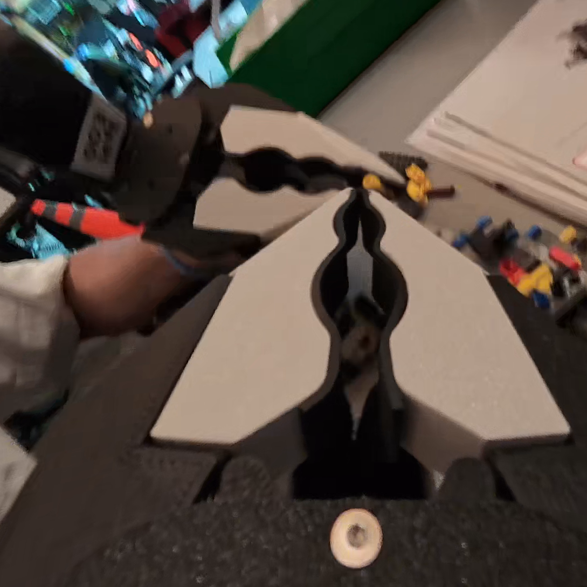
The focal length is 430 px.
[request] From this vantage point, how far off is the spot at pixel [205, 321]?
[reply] 90 millimeters.
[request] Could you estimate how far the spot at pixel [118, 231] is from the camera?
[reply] 2532 millimeters.
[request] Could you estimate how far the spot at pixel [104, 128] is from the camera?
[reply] 230 millimeters.
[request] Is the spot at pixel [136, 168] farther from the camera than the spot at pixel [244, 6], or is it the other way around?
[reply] The spot at pixel [244, 6].
